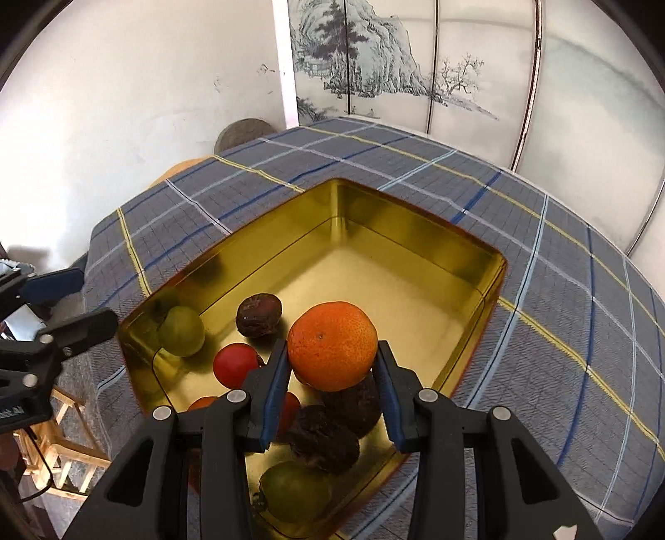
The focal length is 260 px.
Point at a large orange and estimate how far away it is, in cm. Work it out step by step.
Pixel: (331, 340)
Endpoints: (290, 362), (375, 330)
Apparent size = √((375 − 290)² + (362 − 330)²) = 91 px
Actual size ≈ 3.8 cm
Distance = focal length × actual size / apparent size = 260 × 3.8 / 91 = 10.9 cm
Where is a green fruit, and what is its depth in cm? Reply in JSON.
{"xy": [181, 334], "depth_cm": 15.0}
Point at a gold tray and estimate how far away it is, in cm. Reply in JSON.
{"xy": [426, 280], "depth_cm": 20.7}
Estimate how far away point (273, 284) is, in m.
0.21
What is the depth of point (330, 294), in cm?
20.3
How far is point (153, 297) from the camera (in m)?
0.15
